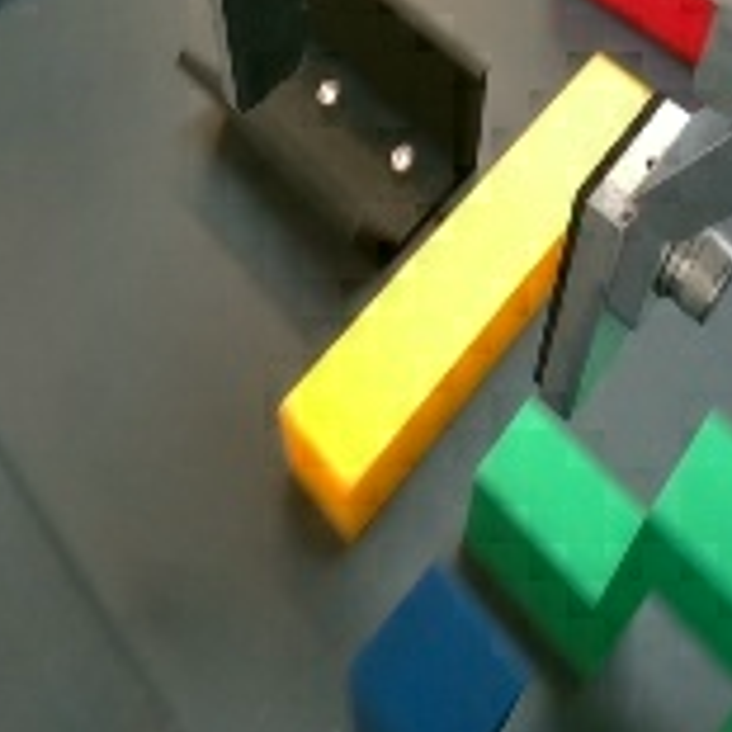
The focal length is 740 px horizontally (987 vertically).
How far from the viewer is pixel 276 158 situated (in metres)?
0.33

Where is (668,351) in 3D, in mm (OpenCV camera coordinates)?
(132, -5, 321)

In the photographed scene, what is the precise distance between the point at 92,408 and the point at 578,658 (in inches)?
8.26

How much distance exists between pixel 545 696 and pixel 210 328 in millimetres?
181

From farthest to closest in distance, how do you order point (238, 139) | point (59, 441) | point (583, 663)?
point (238, 139) > point (59, 441) > point (583, 663)

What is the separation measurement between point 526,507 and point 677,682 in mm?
81

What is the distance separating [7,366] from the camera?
32.4 centimetres

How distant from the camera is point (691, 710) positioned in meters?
0.26

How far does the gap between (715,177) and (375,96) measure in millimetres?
298

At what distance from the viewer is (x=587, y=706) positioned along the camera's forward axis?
0.861 feet

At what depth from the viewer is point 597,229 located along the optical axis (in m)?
0.11

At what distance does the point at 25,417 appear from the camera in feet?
1.03

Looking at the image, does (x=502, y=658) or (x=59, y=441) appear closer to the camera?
(x=502, y=658)

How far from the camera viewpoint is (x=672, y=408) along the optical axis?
1.016ft

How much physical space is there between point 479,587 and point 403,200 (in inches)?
5.59

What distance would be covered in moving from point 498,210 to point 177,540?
16.4 centimetres

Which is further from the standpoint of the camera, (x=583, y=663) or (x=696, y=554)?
(x=583, y=663)

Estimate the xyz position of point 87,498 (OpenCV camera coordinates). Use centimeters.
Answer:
(-11.3, 4.0, 29.8)

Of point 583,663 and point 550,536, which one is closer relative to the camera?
point 550,536

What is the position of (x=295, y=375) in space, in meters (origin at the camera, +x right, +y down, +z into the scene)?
(-0.031, 0.003, 0.319)

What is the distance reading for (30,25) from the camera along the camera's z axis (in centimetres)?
41.6

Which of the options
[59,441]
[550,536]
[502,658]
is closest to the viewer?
[502,658]

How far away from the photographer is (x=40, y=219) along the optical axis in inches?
14.08
